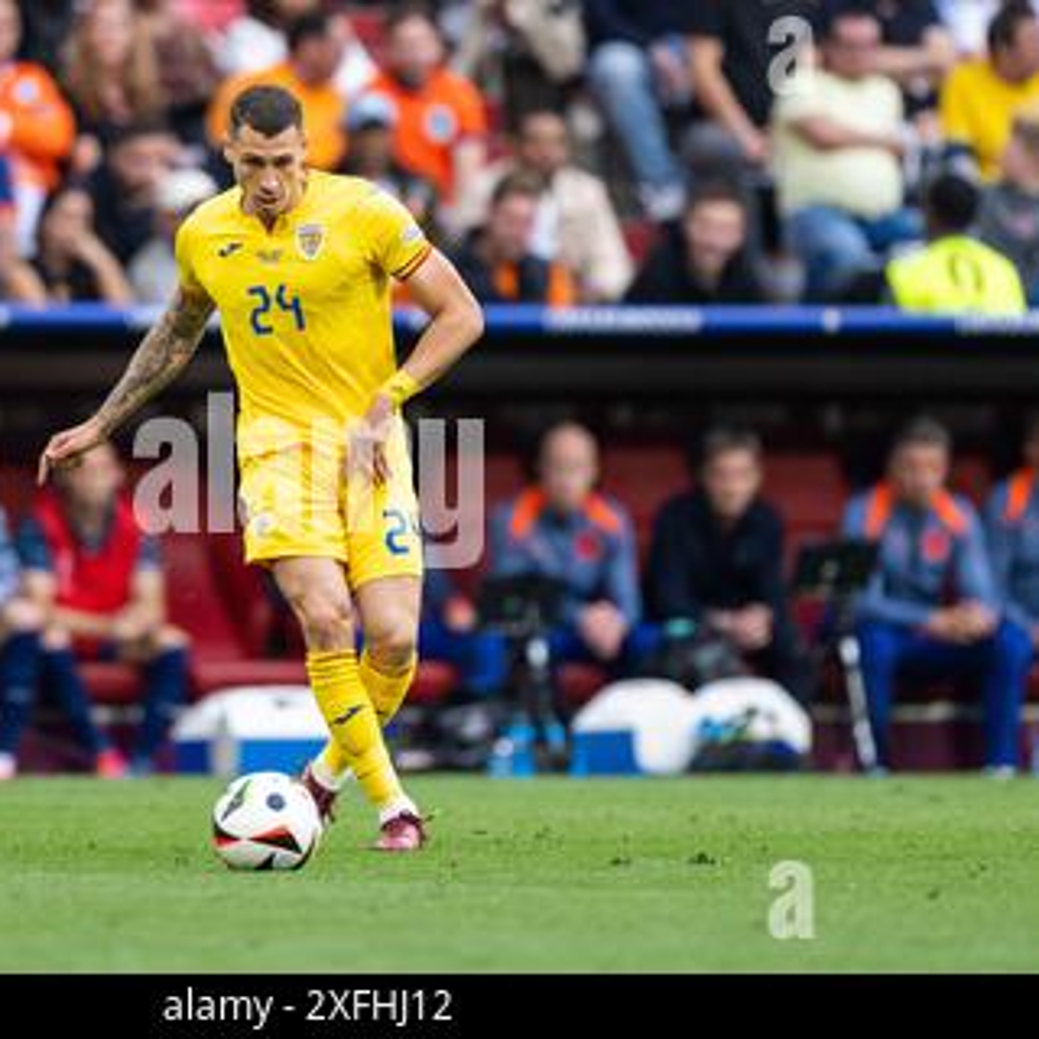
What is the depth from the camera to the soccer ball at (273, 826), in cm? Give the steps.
Opposite edges: (210, 822), (323, 822)
Actual size across the line of sight ≈ 31.3 cm
Size in pixels = 323 − 210 = 113 px
Focal length ≈ 3570 px
Depth = focal length × actual size / size in pixels = 3570 × 31.3 / 113 = 988.9 cm
